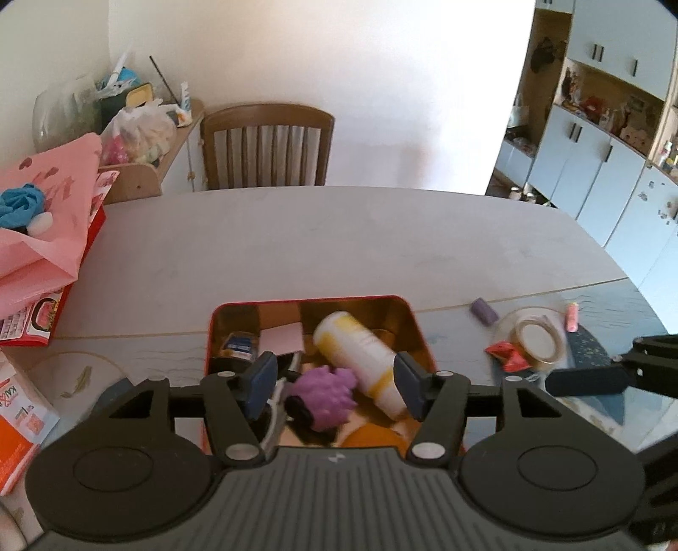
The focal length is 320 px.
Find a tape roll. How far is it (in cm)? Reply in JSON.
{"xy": [536, 341], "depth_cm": 32.7}
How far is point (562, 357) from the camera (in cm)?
30.8
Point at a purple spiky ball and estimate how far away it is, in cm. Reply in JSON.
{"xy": [329, 396], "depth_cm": 22.8}
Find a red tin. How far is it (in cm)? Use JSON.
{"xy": [420, 342], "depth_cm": 26.9}
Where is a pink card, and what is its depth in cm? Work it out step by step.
Pixel: (282, 337)
Opposite edges: (259, 342), (303, 337)
Apparent size = √((303 − 259)² + (342 − 337)²) = 44 px
Physical size ≈ 4.3 cm
Depth = focal length × physical size ÷ apparent size = 320 × 4.3 ÷ 44 = 31.3 cm
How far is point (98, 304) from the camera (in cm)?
32.0
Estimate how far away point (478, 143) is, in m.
1.236
